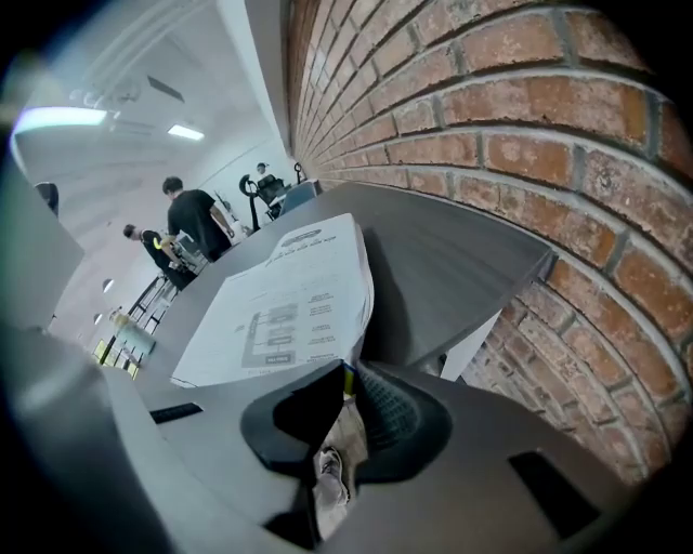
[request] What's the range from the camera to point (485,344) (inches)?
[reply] Estimated at 12.8 in.
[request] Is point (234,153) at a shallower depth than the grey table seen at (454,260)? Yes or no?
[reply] No.
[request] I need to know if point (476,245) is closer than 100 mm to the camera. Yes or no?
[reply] No.
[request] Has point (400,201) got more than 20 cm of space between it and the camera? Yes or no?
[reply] Yes.
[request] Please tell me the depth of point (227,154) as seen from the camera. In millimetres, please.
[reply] It's 3032 mm away.
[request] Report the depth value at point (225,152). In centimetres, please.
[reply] About 297.3 cm from the camera.
